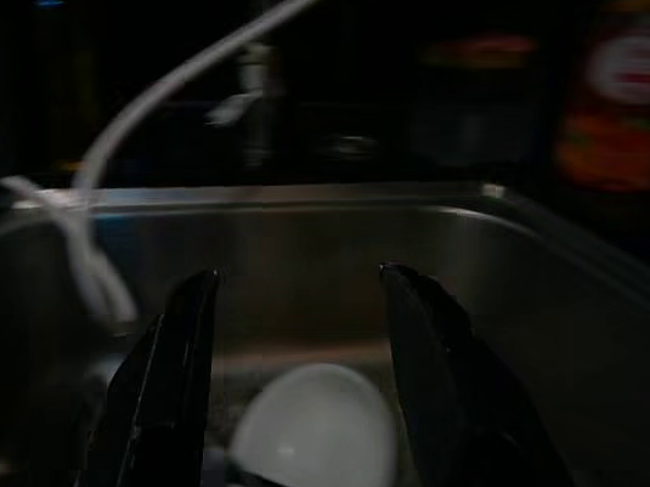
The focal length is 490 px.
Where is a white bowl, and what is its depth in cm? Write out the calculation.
Pixel: (317, 435)
Edges: (258, 395), (394, 476)
Size in pixels = sqrt((394 - 258)^2 + (476 - 395)^2) = 158 px
Actual size: about 13.7 cm
Depth = focal length * actual size / size in pixels = 490 * 13.7 / 158 = 42.5 cm
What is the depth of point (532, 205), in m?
0.479
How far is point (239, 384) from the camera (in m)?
0.521
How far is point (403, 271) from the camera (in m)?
0.101
